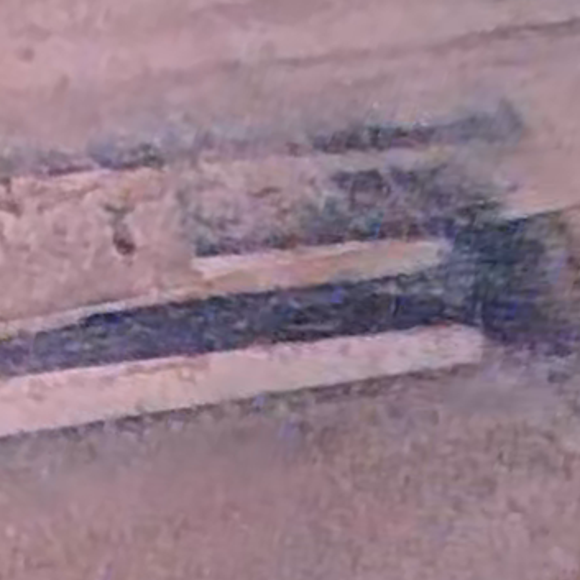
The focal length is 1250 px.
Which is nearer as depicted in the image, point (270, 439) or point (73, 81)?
point (270, 439)

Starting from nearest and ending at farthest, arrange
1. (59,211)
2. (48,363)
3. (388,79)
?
(48,363), (59,211), (388,79)

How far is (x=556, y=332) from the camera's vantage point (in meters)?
0.68

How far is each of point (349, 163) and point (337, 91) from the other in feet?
0.18

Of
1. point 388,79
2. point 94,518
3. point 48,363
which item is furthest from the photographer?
point 388,79

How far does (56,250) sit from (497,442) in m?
0.26

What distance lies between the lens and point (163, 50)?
0.81 metres

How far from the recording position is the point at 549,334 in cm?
68.1

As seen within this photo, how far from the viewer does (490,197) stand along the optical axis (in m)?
0.75

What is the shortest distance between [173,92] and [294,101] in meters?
0.07

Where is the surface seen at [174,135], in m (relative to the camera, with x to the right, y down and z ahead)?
(-0.069, -0.092, 0.749)

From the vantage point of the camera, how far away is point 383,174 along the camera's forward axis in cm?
75.4

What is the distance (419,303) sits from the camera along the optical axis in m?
0.69

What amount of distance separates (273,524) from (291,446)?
45mm

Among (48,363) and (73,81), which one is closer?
(48,363)

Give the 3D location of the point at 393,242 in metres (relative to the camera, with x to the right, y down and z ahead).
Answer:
(0.058, -0.026, 0.720)

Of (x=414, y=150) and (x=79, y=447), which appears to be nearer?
(x=79, y=447)

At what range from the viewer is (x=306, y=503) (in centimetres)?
60.2

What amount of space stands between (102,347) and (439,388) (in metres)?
0.18

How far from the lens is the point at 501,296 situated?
699mm

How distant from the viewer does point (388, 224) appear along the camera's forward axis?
0.73 m

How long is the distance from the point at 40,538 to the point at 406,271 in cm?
25.9

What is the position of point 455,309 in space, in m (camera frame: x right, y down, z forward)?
(0.090, 0.011, 0.693)
